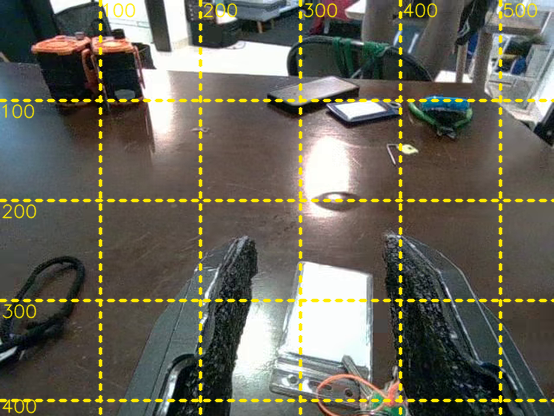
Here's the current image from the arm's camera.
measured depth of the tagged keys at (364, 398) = 21.0 cm.
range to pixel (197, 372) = 6.6 cm.
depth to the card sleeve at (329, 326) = 24.9 cm.
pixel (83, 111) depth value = 54.3 cm.
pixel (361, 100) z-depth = 60.3 cm.
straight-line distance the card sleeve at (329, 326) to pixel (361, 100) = 45.6 cm.
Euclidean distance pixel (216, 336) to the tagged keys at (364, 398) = 17.0 cm.
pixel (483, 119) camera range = 55.6 cm.
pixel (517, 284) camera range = 28.6 cm.
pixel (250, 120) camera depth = 53.3 cm.
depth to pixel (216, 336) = 7.6 cm.
